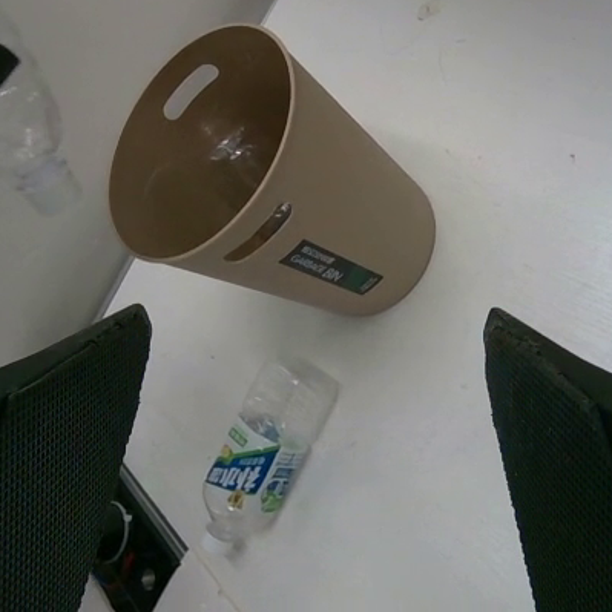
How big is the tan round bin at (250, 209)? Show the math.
Real size ≈ 27.9 cm
Edges: (149, 87), (365, 313)
Size in the image = √((365 − 149)² + (313 − 87)²) = 313 px
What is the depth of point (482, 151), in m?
0.587
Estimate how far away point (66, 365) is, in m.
0.105
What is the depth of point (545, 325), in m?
0.500
